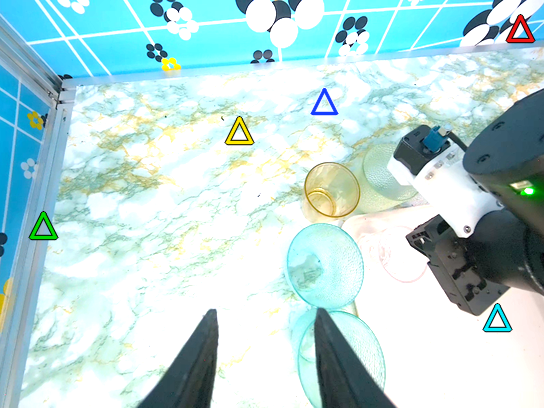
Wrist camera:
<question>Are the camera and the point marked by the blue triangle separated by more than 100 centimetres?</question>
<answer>nope</answer>
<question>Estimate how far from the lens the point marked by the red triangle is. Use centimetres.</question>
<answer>52.2 centimetres</answer>
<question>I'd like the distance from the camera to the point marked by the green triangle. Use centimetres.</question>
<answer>34.4 centimetres</answer>
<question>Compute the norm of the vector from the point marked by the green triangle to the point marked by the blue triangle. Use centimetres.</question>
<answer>51.3 centimetres</answer>
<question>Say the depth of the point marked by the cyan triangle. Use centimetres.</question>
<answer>34.3 centimetres</answer>
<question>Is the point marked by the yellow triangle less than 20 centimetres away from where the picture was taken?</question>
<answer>nope</answer>
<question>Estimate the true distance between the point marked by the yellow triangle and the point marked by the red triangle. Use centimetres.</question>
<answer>69.5 centimetres</answer>
